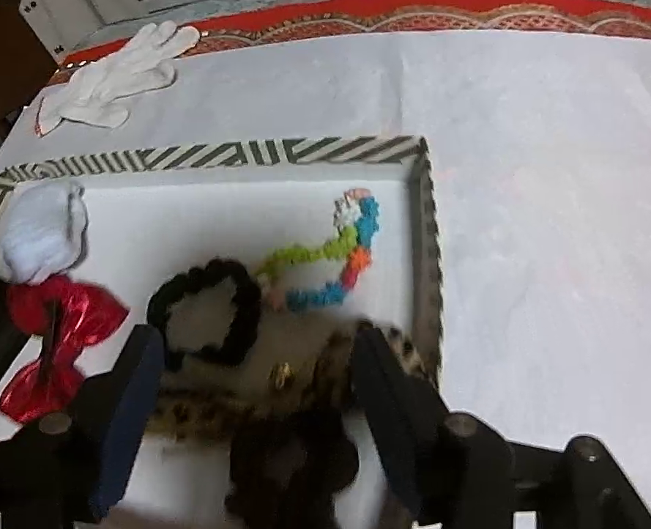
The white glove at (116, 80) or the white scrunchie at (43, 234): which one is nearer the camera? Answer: The white scrunchie.
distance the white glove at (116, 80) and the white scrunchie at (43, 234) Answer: Around 21.6 cm.
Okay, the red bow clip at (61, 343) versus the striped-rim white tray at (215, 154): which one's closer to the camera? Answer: The red bow clip.
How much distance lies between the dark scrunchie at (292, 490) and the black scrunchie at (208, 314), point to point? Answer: Around 11.1 cm.
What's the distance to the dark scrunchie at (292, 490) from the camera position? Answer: Around 17.2 cm.
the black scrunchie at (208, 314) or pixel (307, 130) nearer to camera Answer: The black scrunchie at (208, 314).
